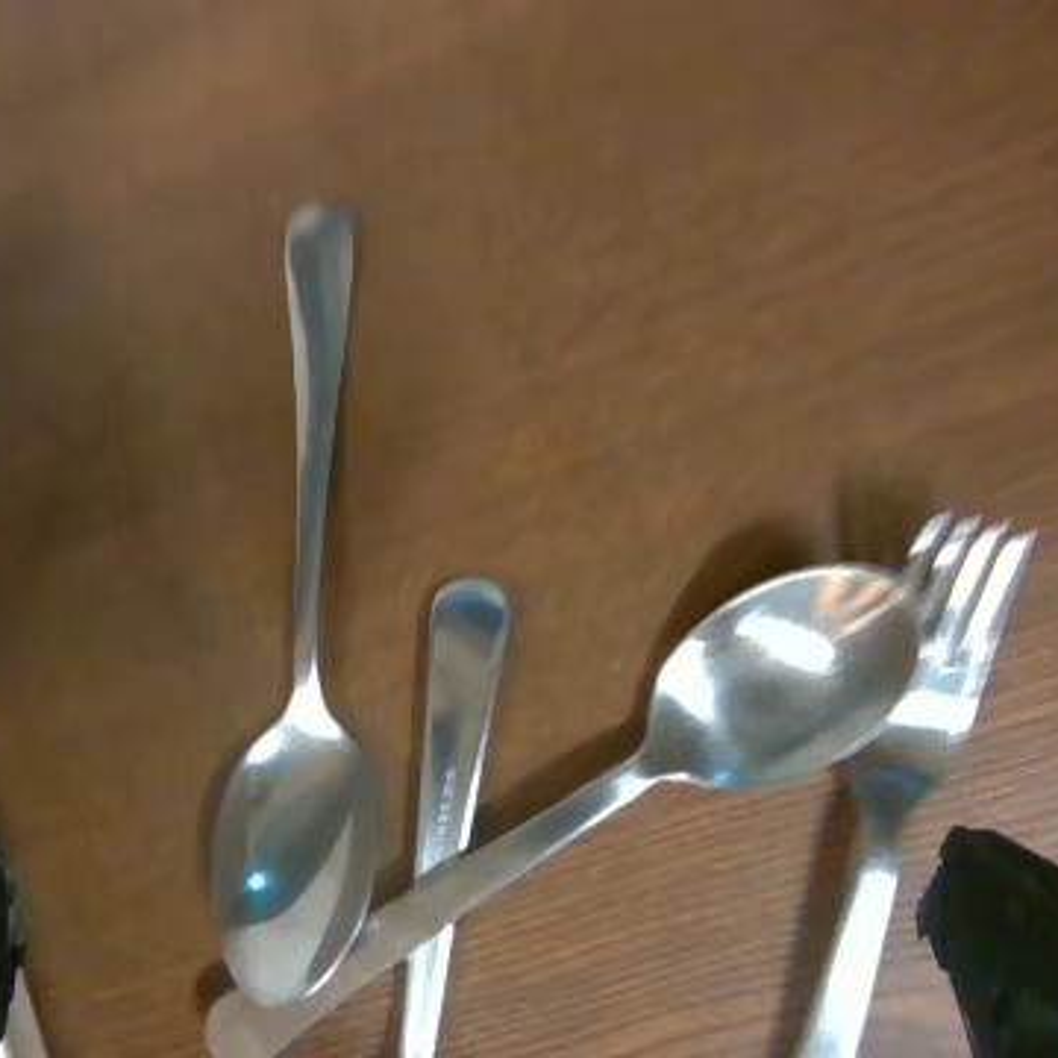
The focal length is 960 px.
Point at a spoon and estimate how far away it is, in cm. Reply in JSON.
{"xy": [298, 809], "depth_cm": 22.9}
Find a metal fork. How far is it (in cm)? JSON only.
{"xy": [965, 568], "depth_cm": 21.1}
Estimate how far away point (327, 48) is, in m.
0.257
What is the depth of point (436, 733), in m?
0.229
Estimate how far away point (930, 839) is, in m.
0.210
